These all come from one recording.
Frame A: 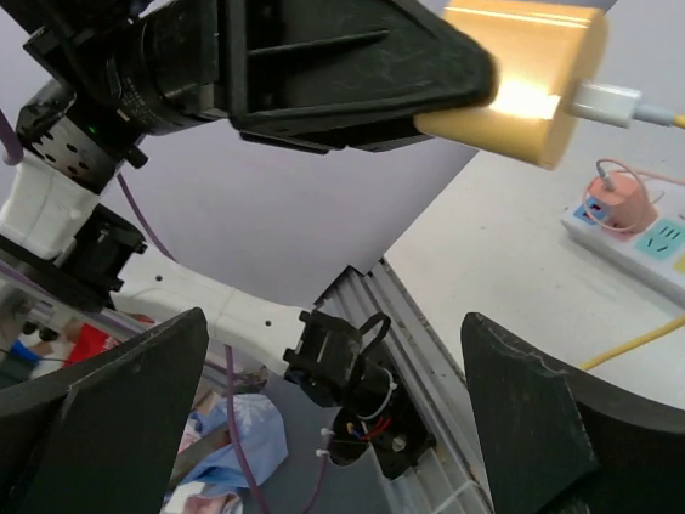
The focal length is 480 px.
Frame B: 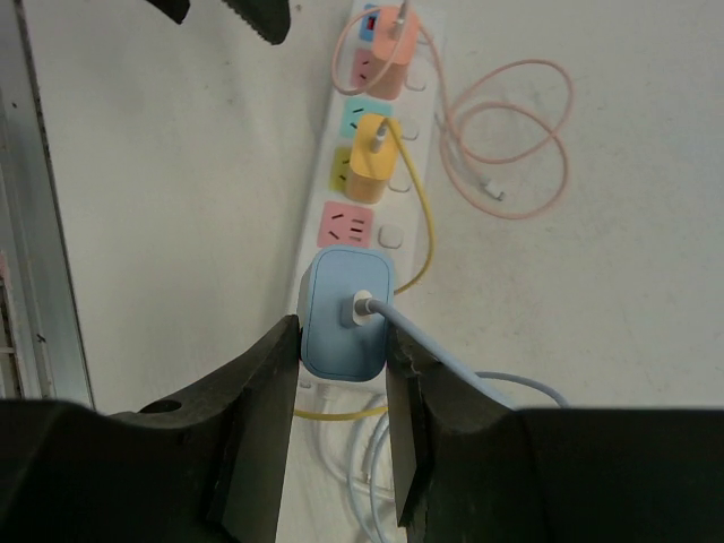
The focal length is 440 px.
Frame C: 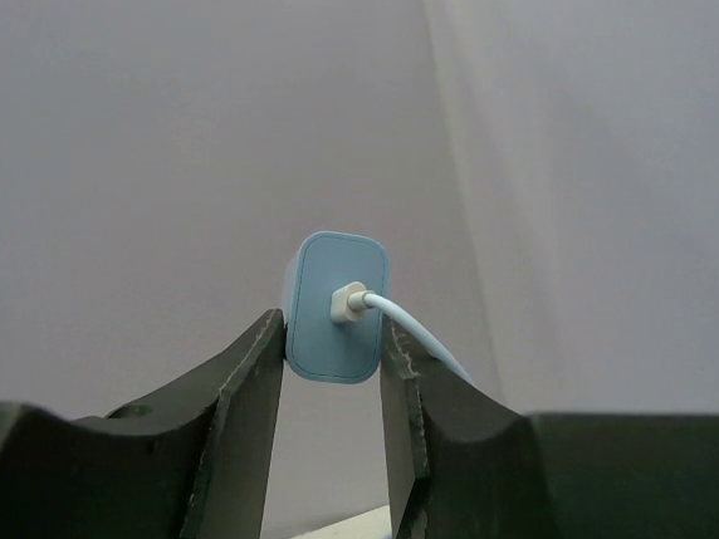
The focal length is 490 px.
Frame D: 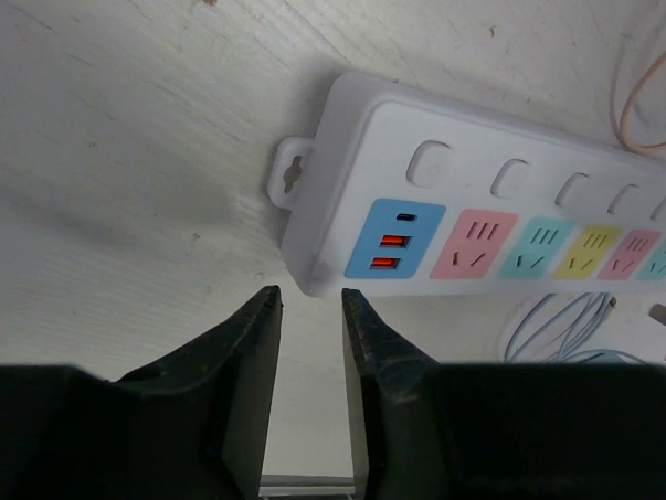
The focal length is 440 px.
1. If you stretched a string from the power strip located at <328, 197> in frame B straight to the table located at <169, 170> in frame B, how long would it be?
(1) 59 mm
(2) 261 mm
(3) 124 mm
3
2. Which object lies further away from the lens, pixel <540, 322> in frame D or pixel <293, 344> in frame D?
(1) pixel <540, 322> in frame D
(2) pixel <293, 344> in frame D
1
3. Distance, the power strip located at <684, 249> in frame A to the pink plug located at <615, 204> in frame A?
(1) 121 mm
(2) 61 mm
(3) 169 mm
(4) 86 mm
2
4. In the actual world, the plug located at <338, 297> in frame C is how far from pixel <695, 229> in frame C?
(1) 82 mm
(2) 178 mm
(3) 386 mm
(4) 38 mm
3
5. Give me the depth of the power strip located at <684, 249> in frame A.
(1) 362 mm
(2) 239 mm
1
